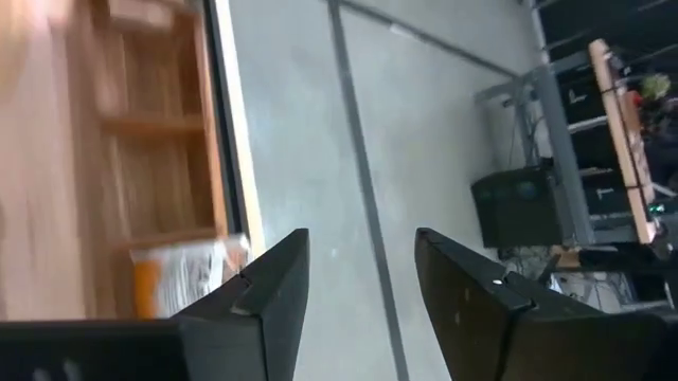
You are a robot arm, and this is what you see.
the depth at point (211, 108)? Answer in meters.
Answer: 0.25 metres
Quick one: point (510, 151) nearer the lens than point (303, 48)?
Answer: no
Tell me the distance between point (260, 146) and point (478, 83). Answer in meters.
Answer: 2.15 metres
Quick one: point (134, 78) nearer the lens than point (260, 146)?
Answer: yes
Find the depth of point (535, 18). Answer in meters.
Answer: 3.83 metres
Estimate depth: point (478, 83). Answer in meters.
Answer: 2.76 metres
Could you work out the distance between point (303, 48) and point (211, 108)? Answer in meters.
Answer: 1.43 metres
